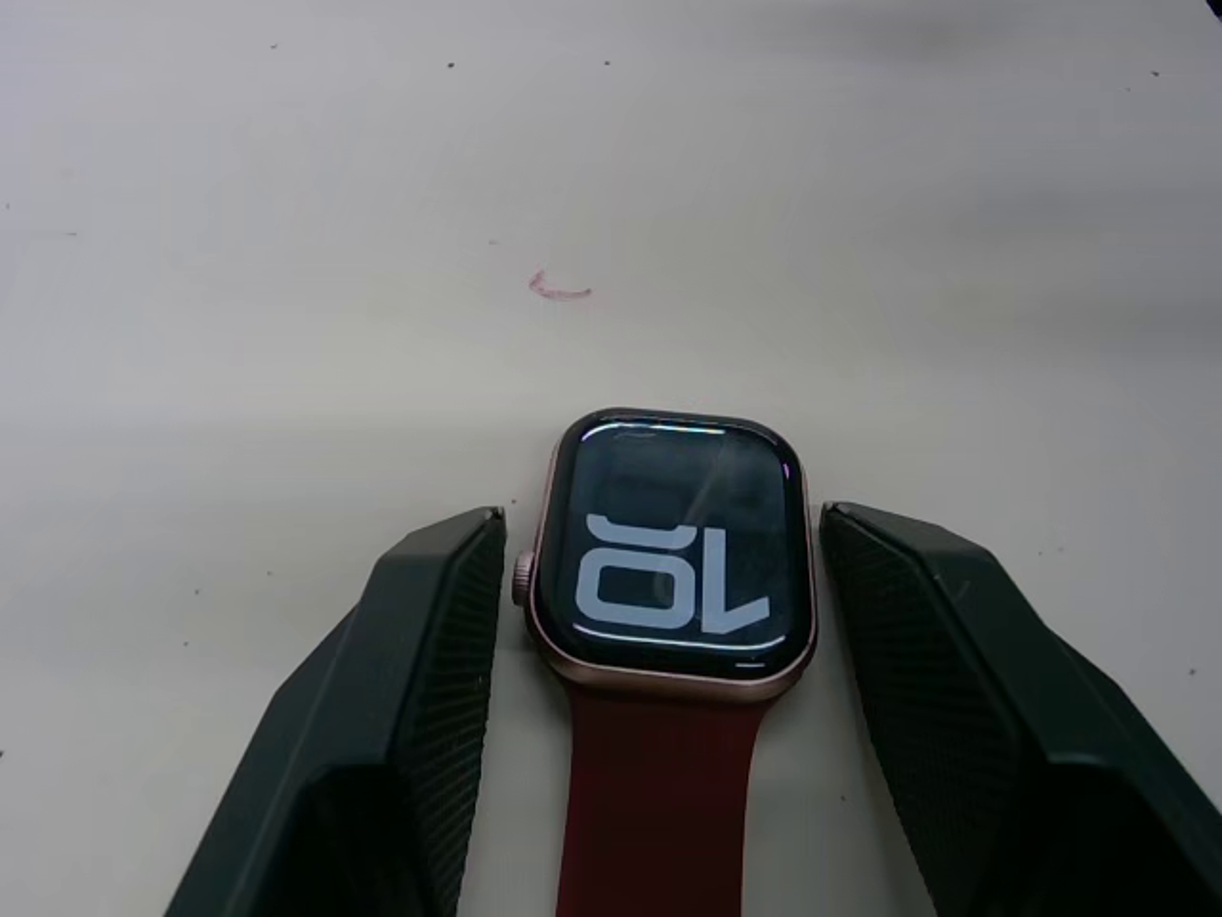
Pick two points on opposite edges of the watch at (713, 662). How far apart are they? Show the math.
Actual size ≈ 3.0 cm
Edges: (547, 662), (808, 662)
Size in pixels = 808 - 547 = 261 px
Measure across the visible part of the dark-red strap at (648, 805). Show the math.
Actual size ≈ 1.9 cm
Edges: (569, 801), (743, 810)
Size in pixels = sqrt((743 - 569)^2 + (810 - 801)^2) = 174 px
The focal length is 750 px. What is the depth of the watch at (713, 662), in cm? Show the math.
Depth = focal length * actual size / size in pixels = 750 * 3.0 / 261 = 8.6 cm
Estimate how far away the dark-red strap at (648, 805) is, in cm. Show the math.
Depth = focal length * actual size / size in pixels = 750 * 1.9 / 174 = 8.2 cm
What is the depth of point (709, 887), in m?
0.079
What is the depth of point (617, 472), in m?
0.099
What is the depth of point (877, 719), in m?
0.084
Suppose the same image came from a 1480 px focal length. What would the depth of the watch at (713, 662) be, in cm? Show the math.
Depth = focal length * actual size / size in pixels = 1480 * 3.0 / 261 = 17.0 cm
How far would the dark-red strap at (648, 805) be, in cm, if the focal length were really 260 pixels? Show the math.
Depth = focal length * actual size / size in pixels = 260 * 1.9 / 174 = 2.8 cm
